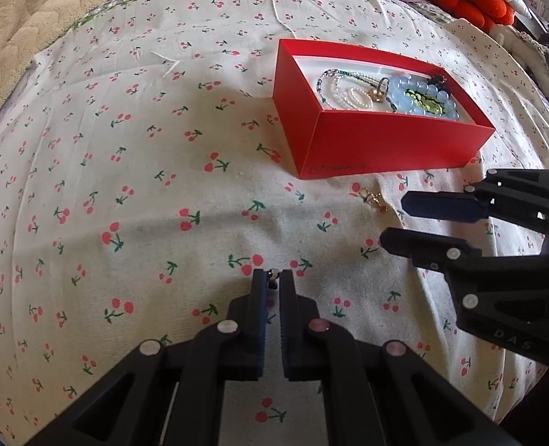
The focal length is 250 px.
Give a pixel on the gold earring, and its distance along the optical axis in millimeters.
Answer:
[373, 199], 163 millimeters

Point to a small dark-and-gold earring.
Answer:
[272,278]

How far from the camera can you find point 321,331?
0.077m

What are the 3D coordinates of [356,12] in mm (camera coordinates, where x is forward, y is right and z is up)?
(295, 140, 354)

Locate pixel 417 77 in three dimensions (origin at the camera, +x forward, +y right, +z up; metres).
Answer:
(0.181, 0.138, 0.138)

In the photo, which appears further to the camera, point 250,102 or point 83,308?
point 250,102

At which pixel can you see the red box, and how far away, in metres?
[384,149], 0.149 metres

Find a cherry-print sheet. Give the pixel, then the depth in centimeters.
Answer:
[140, 183], 14.3 centimeters

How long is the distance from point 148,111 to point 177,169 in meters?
0.070

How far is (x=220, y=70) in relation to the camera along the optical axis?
0.625 ft

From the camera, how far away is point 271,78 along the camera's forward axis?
20.8 centimetres

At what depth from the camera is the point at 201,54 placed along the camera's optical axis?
0.211 metres

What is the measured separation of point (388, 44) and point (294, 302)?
1.174 ft

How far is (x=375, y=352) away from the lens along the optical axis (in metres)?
0.069

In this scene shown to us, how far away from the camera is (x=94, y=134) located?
0.159 meters

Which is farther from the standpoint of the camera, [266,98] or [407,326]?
[266,98]

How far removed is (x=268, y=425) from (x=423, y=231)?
161 mm

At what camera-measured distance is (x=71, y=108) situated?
6.72 inches

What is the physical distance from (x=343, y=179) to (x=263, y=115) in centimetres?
7.7

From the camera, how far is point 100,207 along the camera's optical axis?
135 millimetres

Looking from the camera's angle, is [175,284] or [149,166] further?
[149,166]
